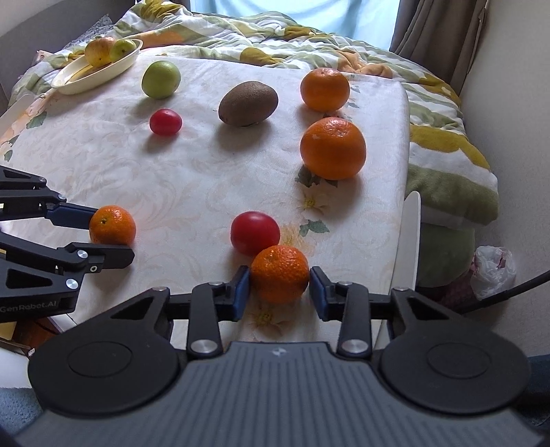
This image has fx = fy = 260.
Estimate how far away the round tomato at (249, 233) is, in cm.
16.6
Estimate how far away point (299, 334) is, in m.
0.14
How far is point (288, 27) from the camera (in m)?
0.94
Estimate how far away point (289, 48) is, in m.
0.85
